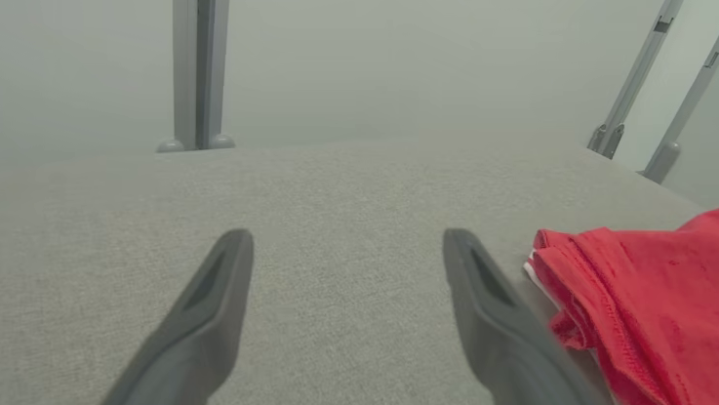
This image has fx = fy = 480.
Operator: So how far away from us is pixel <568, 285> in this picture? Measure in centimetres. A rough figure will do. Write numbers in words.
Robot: Twenty-seven centimetres
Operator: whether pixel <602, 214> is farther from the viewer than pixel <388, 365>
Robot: Yes
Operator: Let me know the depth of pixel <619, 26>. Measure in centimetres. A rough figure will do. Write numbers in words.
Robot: Ninety-nine centimetres
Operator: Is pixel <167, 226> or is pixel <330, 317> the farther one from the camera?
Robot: Pixel <167, 226>
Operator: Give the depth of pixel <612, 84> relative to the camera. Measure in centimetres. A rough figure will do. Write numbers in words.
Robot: One hundred nine centimetres
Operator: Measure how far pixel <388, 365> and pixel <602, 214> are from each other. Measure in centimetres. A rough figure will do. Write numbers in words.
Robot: Twenty-nine centimetres
